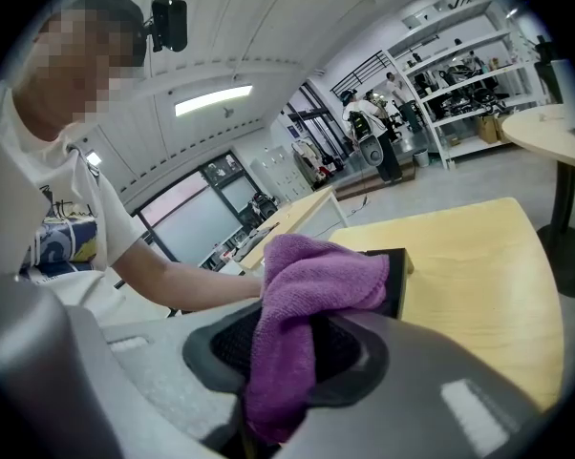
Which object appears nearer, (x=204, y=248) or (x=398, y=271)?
(x=398, y=271)

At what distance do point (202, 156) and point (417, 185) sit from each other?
4031mm

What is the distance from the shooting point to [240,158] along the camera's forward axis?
325.5 cm

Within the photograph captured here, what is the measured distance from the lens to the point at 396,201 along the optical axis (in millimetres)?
1696

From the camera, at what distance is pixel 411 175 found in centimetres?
175.5

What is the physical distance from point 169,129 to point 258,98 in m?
1.92

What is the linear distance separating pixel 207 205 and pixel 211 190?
1.229 feet

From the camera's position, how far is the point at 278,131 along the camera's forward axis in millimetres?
3803

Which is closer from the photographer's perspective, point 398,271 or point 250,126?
point 398,271

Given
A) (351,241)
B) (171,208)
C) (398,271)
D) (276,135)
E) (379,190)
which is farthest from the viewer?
(276,135)

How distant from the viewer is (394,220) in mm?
401

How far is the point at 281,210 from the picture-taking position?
160.8cm

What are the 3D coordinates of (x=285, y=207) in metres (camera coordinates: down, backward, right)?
(-0.236, -1.532, -0.025)

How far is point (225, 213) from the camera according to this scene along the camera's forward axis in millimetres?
3191

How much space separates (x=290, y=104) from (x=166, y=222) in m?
5.67

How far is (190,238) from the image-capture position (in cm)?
275.7

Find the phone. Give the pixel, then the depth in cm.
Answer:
(393,276), 19.2 cm

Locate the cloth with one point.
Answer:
(307, 296)

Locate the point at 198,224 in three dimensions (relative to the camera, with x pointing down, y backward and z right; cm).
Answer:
(-10.8, -286.7, -195.2)
